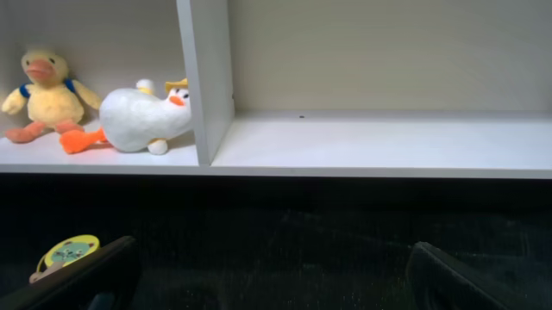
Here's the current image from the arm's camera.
Estimate the camera's range to the white plush duck at (142, 120). (in cm) Roughly is fine.
It's roughly 33cm from the lens.
Question for the scene: gripper goes 70cm ahead in its facing direction — is the yellow plush duck at (56, 110) still beyond it? (Y/N)
N.
The yellow plush duck at (56, 110) is to the right of the end effector, true? (Y/N)
N.
The gripper needs to line up with the white plush duck at (142, 120); what side-to-side move does that take in cm? Roughly is fine.
Close to 16cm left.
